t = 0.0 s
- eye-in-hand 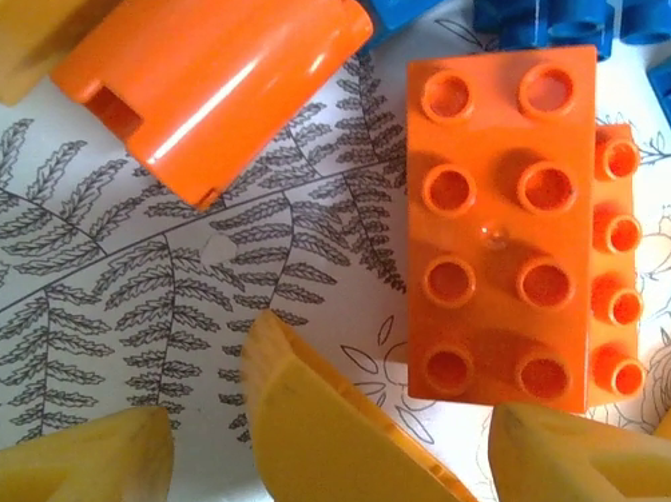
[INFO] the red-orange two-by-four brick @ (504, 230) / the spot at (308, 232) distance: 1.5 inches.
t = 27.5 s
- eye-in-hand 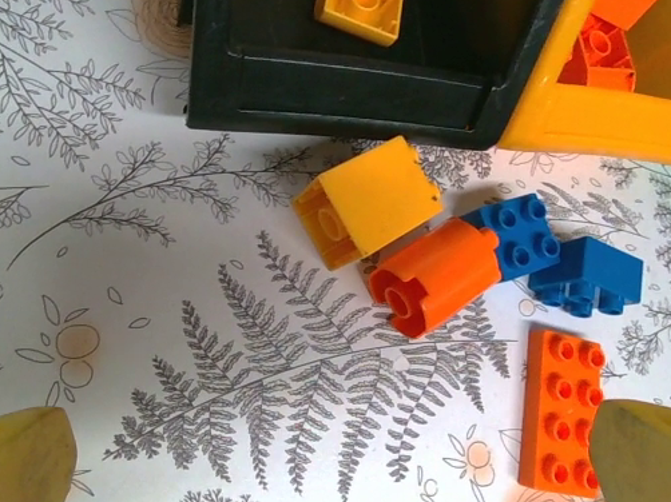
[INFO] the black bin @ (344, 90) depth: 6.9 inches.
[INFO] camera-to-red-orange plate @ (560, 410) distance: 8.6 inches.
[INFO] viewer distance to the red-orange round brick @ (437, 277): 7.3 inches.
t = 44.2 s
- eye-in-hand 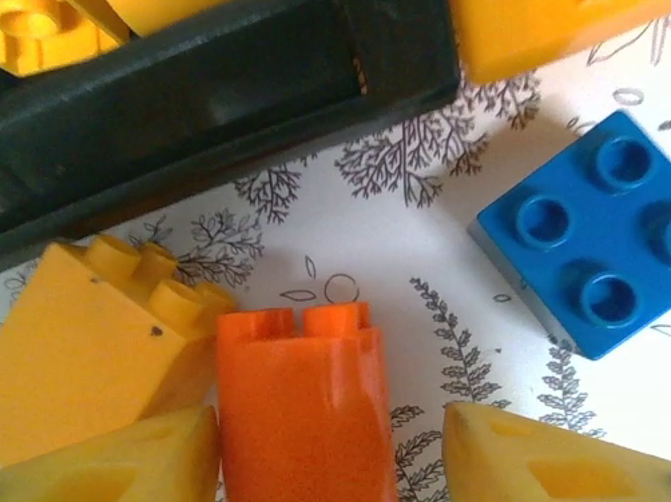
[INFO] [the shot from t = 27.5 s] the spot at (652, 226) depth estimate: 10.8 inches.
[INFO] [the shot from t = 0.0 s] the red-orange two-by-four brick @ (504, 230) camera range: 3.6 inches.
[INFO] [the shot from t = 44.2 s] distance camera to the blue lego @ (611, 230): 3.4 inches.
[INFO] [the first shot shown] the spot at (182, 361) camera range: 4.1 inches.
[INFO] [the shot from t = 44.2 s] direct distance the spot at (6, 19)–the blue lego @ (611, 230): 5.1 inches.
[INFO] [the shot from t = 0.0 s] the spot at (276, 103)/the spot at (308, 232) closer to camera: The spot at (276, 103).
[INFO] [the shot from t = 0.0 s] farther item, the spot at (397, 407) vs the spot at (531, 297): The spot at (397, 407).
